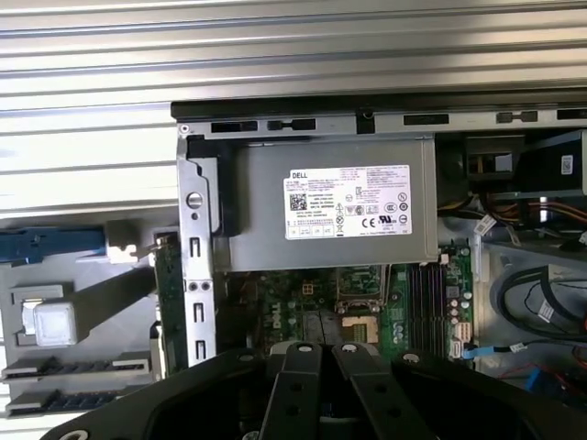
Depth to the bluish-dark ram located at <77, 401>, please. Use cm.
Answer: 37
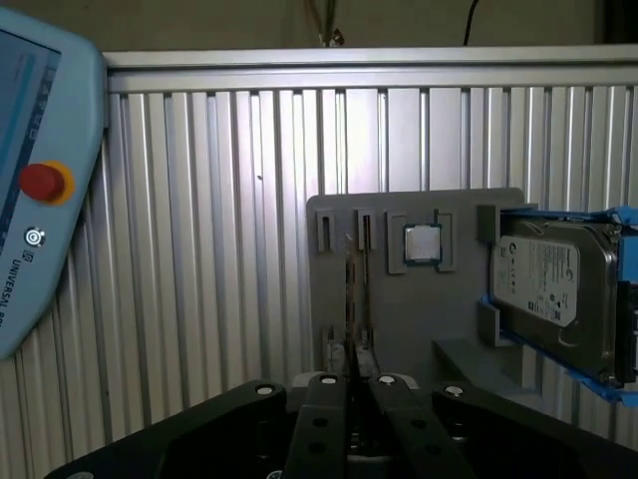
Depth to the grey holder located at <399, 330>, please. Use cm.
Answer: 38
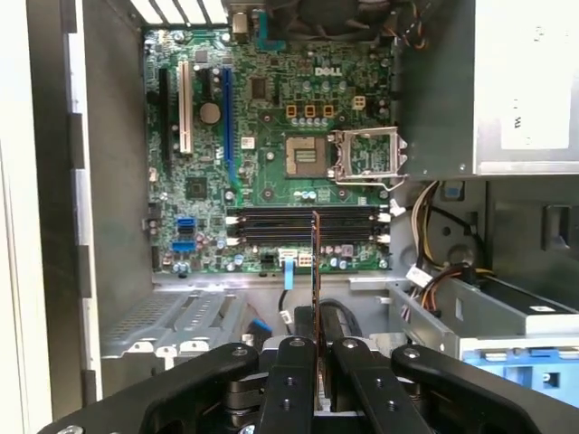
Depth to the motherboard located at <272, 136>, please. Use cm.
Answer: 36
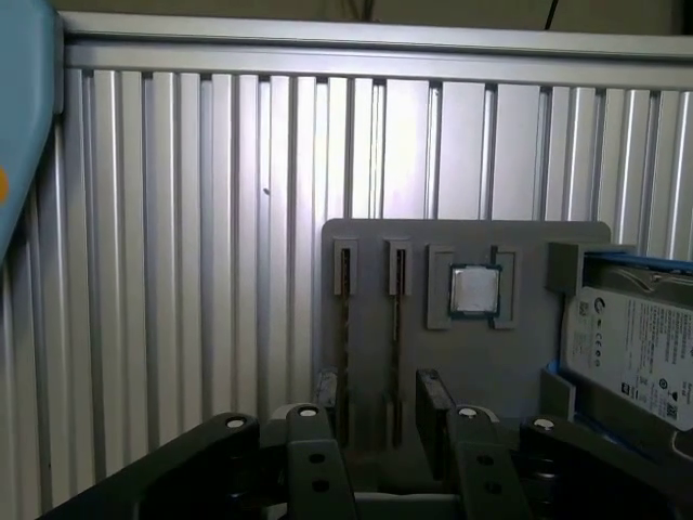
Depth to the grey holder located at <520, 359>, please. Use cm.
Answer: 31
